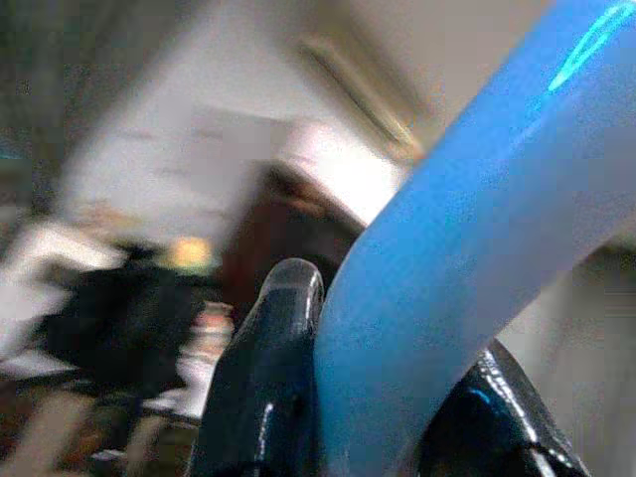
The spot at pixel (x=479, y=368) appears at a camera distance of 6 centimeters.
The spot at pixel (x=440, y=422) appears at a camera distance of 6 centimeters.
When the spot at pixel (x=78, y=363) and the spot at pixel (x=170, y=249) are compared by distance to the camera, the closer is the spot at pixel (x=78, y=363).
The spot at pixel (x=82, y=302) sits 84 centimeters from the camera.
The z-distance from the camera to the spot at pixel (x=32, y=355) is 84 centimeters.
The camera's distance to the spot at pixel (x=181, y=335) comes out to 90 centimeters.
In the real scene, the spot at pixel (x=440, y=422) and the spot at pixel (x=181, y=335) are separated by 91 centimeters, point to point.
